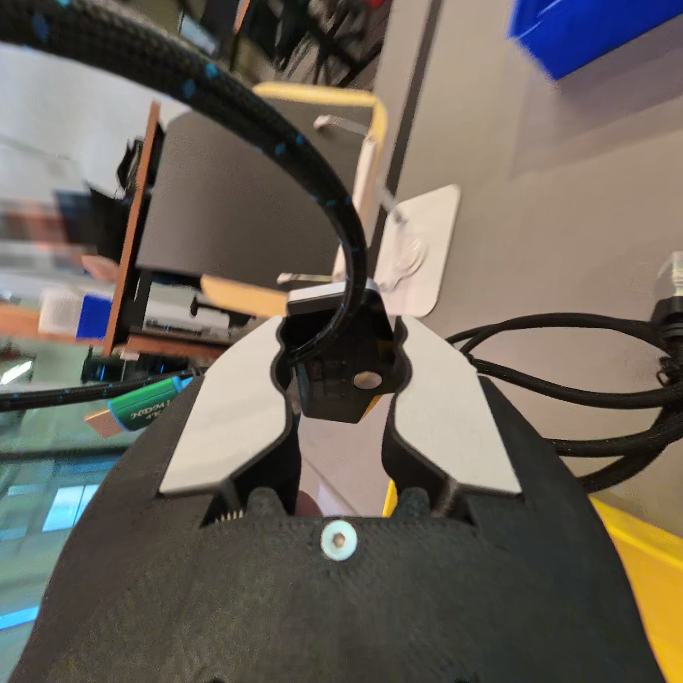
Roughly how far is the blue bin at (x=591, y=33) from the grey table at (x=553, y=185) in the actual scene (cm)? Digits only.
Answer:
15.0
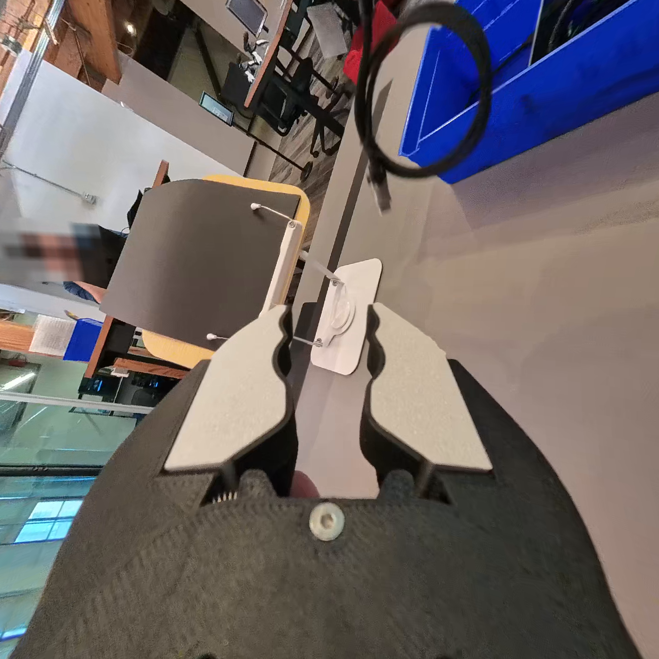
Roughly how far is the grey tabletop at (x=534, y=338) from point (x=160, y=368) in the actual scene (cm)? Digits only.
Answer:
282.5
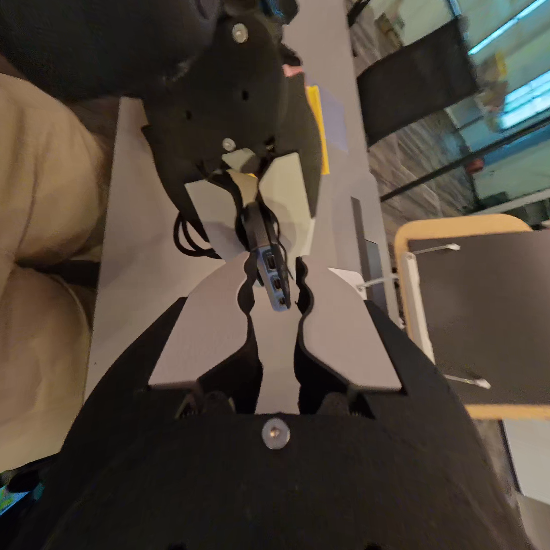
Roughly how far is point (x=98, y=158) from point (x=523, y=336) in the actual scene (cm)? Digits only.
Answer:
72.1
